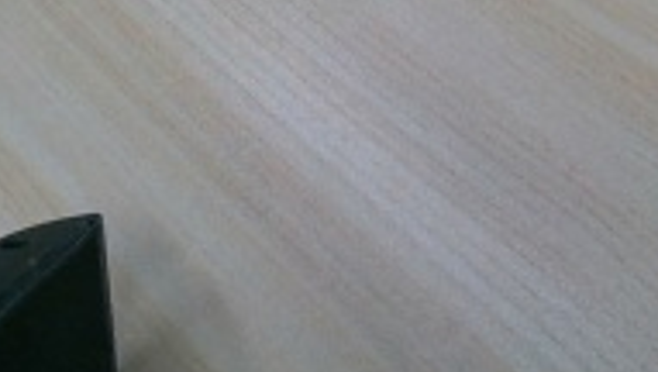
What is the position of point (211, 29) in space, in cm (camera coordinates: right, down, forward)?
(-1.9, -2.6, 12.7)

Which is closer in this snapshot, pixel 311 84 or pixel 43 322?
pixel 43 322

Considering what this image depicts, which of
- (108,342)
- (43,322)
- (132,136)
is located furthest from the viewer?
(132,136)

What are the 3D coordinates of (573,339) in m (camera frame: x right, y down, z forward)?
(0.033, 0.021, 0.099)

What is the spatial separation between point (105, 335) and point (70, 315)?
0.075 feet

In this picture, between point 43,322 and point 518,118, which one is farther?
point 518,118

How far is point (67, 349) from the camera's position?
0.07 metres

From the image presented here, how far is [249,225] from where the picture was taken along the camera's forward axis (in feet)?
0.36

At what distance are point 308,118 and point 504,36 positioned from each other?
3.6 cm

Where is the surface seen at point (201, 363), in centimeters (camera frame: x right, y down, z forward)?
(-1.7, 2.4, 10.2)

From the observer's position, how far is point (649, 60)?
4.67 inches

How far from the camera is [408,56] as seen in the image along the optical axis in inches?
4.80

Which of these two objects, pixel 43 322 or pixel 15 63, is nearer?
pixel 43 322

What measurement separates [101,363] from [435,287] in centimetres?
4.5

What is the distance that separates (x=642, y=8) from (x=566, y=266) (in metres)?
0.05

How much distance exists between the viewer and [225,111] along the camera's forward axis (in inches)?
4.71

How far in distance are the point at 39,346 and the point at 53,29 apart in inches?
3.03

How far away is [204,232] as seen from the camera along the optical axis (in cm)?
11.1

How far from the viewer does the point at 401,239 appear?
10.8 centimetres

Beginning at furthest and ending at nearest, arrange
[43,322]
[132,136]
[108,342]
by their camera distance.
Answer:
[132,136]
[108,342]
[43,322]

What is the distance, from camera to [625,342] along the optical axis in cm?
9.9

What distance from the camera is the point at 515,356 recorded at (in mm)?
99
